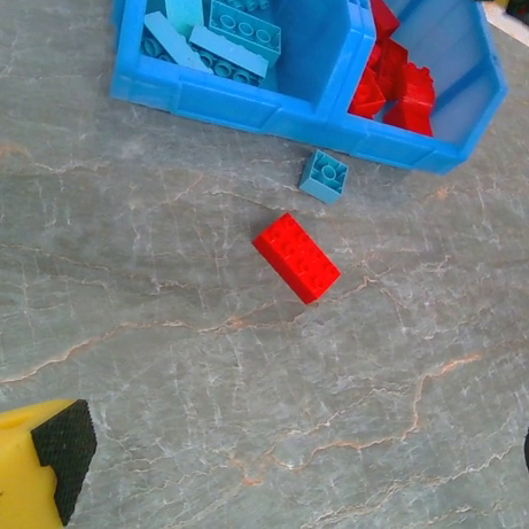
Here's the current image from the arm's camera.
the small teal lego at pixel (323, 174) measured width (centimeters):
3.6
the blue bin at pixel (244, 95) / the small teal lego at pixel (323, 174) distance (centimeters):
9.2
